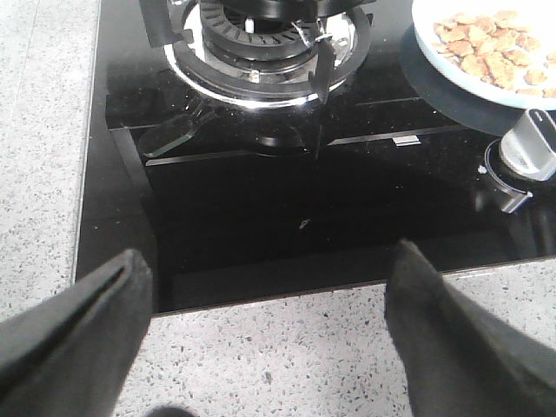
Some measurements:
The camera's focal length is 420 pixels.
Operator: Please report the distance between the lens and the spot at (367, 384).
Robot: 23.5 cm.
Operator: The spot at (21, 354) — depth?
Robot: 6.4 cm.
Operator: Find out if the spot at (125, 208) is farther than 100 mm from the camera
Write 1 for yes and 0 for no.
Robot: 1
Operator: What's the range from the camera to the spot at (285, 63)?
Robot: 34.8 cm.
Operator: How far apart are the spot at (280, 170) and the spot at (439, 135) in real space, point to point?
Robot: 12.8 cm.
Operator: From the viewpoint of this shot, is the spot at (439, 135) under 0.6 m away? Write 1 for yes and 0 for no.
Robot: 1
